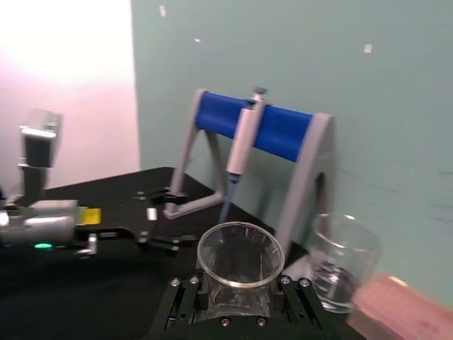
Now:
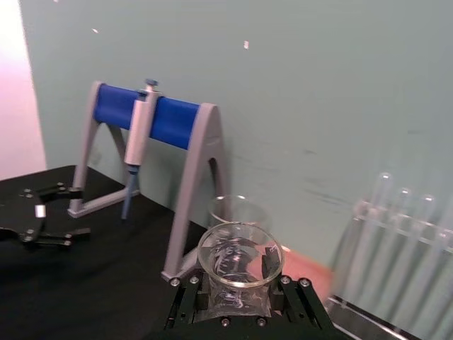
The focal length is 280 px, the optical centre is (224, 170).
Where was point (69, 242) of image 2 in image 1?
[177, 248]
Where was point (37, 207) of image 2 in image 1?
[148, 209]
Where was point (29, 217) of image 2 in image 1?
[142, 219]
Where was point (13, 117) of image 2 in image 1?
[118, 121]
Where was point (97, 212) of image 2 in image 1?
[189, 216]
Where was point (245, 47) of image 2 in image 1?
[366, 51]
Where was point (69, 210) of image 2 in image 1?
[165, 211]
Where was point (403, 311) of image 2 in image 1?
out of view
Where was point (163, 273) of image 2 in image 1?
hidden
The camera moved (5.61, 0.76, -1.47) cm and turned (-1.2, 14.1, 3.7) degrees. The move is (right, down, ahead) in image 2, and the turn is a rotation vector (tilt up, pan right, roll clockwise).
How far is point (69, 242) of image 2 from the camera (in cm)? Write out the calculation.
In image 1: (177, 248)
Lens distortion: small
Corrected for the turn = (177, 248) rotated by (1.2, -14.1, -3.7) degrees = (108, 253)
Shift in x = 108 − 69 = 39 px
Pixels from centre = 108 − 224 = -116 px
Depth = (focal length × move right − pixels from centre × move ahead) / shift = (280 × 5.61 − (-116) × (-1.47)) / 39 = (1570.8 − 170.52) / 39 = 1400.28 / 39 = 35.9 cm
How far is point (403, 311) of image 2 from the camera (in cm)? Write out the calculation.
In image 1: out of view, so can't triangulate
Depth by eye ≈ 38.9 cm
